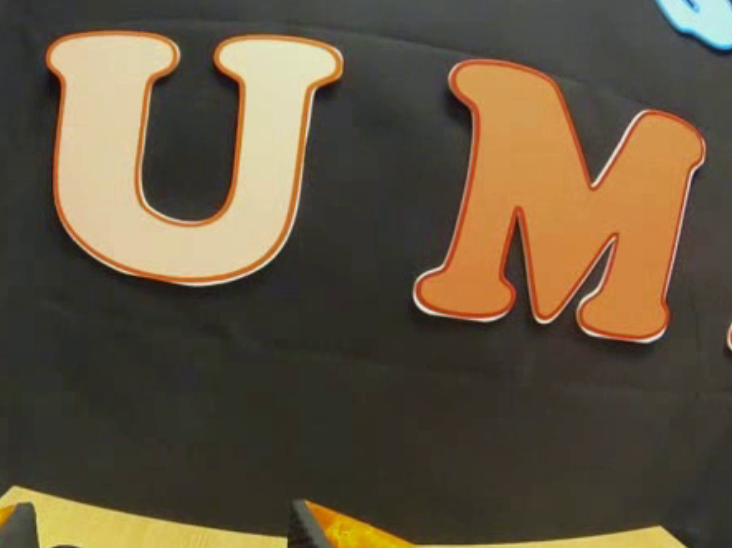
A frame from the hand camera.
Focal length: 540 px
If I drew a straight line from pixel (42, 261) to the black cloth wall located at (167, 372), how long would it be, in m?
0.223 m
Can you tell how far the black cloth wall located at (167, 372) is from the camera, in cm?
58.7 cm
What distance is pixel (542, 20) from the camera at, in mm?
560 mm
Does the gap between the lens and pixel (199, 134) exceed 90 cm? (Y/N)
N
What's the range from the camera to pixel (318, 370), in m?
0.600 m
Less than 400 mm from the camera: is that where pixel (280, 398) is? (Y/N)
N
